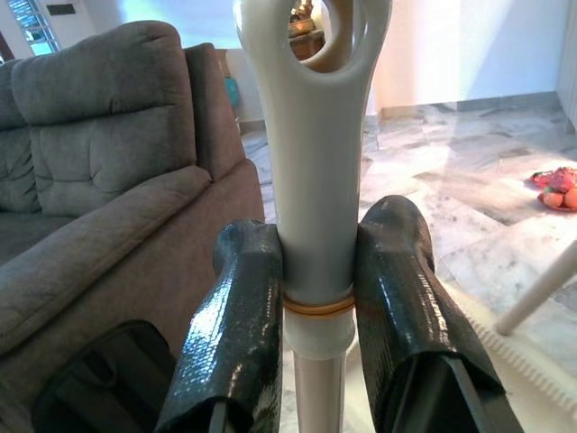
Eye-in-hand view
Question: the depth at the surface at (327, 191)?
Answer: 7.9 cm.

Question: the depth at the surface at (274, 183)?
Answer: 8.5 cm.

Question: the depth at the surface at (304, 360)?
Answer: 11.4 cm.

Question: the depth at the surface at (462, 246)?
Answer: 124.7 cm.

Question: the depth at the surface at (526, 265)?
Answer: 110.4 cm.

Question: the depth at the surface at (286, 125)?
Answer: 7.3 cm.

